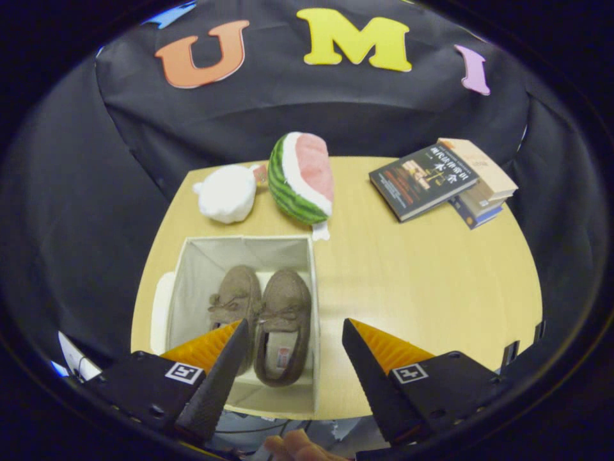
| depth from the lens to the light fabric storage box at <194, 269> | 11 in |
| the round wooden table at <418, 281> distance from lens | 15 in |
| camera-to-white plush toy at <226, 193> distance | 17 in |
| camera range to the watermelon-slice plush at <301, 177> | 16 in |
